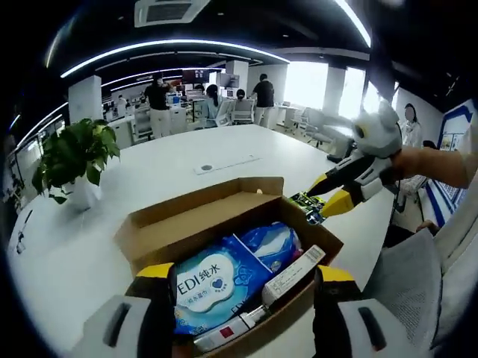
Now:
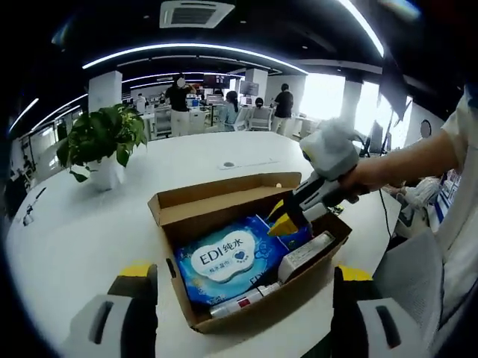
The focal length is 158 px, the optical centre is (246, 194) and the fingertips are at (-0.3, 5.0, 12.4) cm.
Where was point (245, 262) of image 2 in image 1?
[224, 292]
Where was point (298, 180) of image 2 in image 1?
[280, 186]
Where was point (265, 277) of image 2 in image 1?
[247, 305]
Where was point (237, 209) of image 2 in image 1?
[212, 230]
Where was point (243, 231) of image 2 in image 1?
[220, 254]
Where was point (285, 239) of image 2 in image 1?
[267, 260]
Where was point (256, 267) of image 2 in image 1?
[236, 295]
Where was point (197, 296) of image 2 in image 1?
[179, 327]
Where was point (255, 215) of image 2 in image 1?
[231, 234]
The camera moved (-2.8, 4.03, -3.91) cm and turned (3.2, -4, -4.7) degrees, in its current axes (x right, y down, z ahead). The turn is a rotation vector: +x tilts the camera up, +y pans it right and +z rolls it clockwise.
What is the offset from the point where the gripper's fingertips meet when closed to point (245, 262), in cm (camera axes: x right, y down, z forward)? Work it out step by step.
Match in image 1: (224, 292)
Lens distortion: too large to triangulate
Depth: about 22.2 cm
Right of the camera: about -0.2 cm
Down from the camera: about 10.3 cm
From the fingertips = (right, down, depth) - fingertips = (-0.2, 10.3, 22.2) - (-0.3, 5.0, 12.4) = (0.1, 5.3, 9.8) cm
If I closed now, would that point be between the fingertips? no
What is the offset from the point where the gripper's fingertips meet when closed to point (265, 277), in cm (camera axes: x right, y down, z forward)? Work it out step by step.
Match in image 1: (247, 305)
Lens distortion: too large to triangulate
Depth: about 21.5 cm
Right of the camera: about 2.9 cm
Down from the camera: about 12.7 cm
From the fingertips = (right, down, depth) - fingertips = (2.9, 12.7, 21.5) - (-0.3, 5.0, 12.4) = (3.2, 7.7, 9.1) cm
If I closed now, would that point be between the fingertips? no
